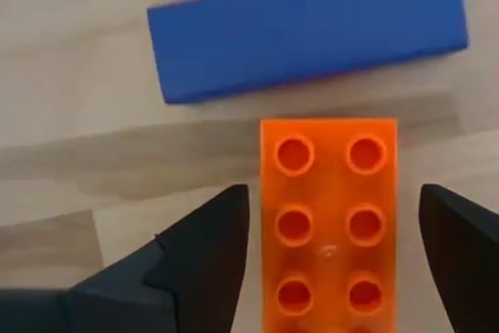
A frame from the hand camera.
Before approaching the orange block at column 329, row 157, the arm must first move 1 mm left and 14 mm up.
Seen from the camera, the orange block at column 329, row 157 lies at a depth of 104 mm.
